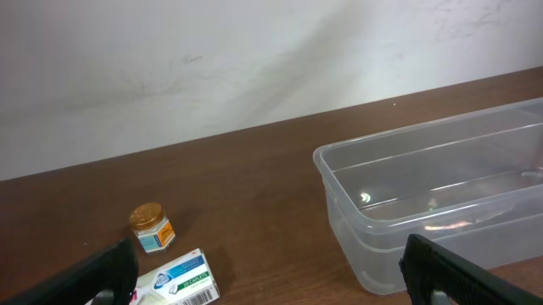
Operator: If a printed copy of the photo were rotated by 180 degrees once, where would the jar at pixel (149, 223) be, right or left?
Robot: right
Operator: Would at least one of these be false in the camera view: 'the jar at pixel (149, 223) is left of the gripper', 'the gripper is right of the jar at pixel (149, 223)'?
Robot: no
